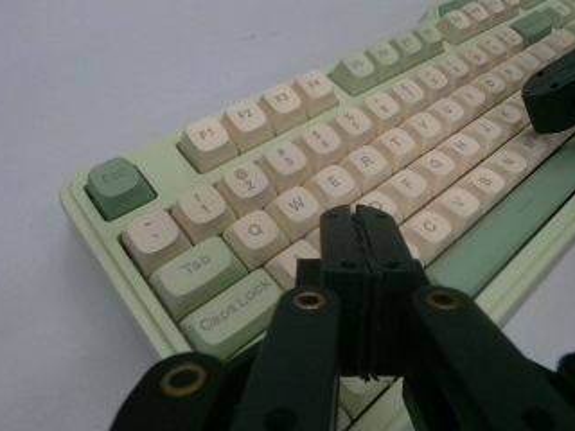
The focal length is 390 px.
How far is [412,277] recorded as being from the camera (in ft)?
0.242

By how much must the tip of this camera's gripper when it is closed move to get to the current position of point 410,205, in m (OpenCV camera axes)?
(0.031, -0.011, 0.038)

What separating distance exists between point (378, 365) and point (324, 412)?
0.029 metres

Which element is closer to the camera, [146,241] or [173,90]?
[146,241]

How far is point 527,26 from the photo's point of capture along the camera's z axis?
0.760 ft

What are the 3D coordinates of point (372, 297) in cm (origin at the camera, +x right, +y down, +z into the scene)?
(1.7, 1.6, 7.5)

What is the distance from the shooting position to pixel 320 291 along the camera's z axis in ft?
0.233

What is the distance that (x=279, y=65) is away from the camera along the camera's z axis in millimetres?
255

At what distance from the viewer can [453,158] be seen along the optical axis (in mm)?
165

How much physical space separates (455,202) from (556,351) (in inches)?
2.76

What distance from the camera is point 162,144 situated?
164mm

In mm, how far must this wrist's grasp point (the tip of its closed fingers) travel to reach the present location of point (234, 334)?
43

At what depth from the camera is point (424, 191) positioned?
0.153 metres

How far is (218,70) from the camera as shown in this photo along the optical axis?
249mm

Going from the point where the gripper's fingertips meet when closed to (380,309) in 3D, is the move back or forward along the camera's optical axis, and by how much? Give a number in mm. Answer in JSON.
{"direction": "back", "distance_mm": 39}

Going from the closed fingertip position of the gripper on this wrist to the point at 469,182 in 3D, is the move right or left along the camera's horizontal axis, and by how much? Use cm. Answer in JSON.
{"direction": "right", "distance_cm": 5.9}

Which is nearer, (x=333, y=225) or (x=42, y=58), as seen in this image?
(x=333, y=225)

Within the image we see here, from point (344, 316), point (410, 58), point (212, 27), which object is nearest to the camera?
point (344, 316)

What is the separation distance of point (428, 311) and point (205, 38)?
260 mm

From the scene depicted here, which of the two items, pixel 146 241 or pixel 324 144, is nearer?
pixel 146 241

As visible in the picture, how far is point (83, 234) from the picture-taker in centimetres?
14.0

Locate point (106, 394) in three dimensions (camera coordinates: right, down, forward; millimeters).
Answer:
(-61, 61, 135)

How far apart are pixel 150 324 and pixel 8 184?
12.0 cm

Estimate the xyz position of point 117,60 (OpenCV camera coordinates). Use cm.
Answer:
(-10.6, -9.8, 25.2)

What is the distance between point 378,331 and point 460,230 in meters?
0.089

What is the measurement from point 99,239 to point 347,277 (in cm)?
10.0

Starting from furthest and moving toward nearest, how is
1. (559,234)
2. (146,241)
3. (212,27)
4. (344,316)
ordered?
(212,27) > (559,234) > (146,241) > (344,316)
